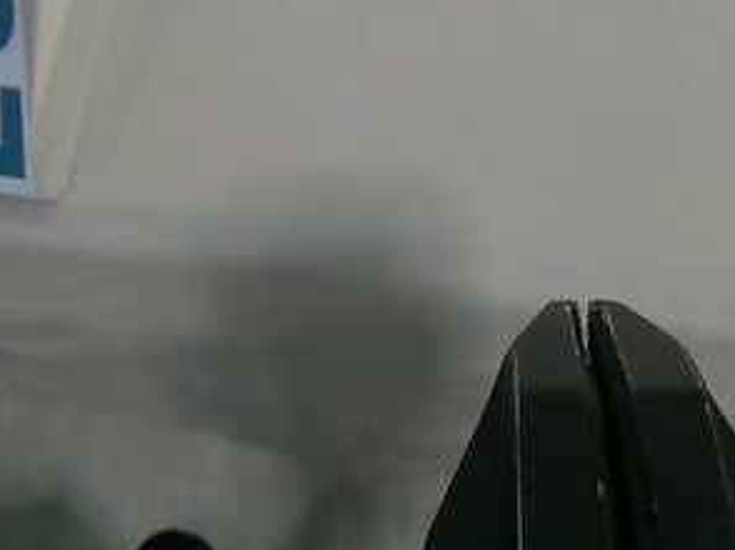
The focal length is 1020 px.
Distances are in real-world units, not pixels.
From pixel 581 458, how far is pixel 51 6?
0.258 metres

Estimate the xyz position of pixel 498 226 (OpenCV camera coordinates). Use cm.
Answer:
(3.6, -1.3, 26.8)

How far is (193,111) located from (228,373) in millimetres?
90

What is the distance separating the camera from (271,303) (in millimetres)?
296

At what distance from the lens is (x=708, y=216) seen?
255 millimetres

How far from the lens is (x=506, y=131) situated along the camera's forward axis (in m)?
0.270

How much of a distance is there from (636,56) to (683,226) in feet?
0.162

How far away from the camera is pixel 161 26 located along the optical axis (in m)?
0.299

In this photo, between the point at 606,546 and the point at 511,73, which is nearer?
the point at 606,546

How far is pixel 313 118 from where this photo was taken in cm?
28.4

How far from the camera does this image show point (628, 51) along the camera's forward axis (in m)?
0.267

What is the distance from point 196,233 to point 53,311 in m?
0.065

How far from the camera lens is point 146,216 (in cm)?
29.7

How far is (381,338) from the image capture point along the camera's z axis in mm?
292

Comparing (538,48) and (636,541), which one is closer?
(636,541)

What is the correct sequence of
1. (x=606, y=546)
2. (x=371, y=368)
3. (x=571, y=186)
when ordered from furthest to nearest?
1. (x=371, y=368)
2. (x=571, y=186)
3. (x=606, y=546)

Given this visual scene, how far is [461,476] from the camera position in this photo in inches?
3.23

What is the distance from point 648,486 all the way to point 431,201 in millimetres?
202

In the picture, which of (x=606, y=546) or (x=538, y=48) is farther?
(x=538, y=48)

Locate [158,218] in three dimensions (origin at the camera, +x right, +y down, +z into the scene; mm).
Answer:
(-59, -17, 296)

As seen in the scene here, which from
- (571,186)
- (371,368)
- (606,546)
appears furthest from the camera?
(371,368)

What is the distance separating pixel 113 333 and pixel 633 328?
10.13 inches

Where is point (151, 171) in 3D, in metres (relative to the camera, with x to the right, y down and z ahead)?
(-0.061, -0.030, 0.296)
